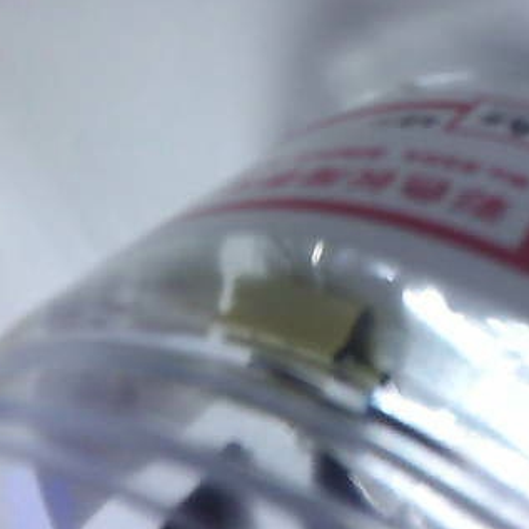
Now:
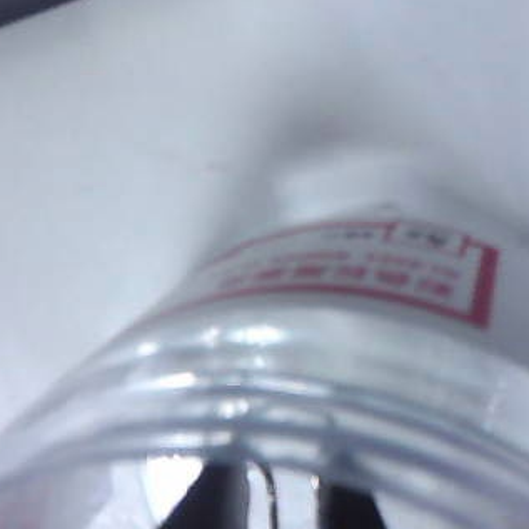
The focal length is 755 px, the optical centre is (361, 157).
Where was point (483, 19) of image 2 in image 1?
out of view
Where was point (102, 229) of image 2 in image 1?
[224, 63]
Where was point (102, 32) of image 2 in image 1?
out of view
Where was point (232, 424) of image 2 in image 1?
moved
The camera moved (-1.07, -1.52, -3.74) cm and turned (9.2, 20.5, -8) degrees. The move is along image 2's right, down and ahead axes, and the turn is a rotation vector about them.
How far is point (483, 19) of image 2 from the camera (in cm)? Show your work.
In image 1: out of view, so can't triangulate
Depth by eye ≈ 11.4 cm
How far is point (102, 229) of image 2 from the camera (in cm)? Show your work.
In image 1: (224, 63)
Lens distortion: small
Without the rotation = (224, 63) rotated by (-9.2, -20.5, 8) degrees = (-77, 140)
Shift in x = -77 - 102 = -179 px
Pixels from centre = -77 - 361 = -438 px
Depth = (focal length × move right - pixels from centre × move ahead) / shift = (755 × (-1.07) - (-438) × (-3.74)) / (-179) = (-807.85 - 1638.12) / (-179) = -2445.97 / (-179) = 13.7 cm
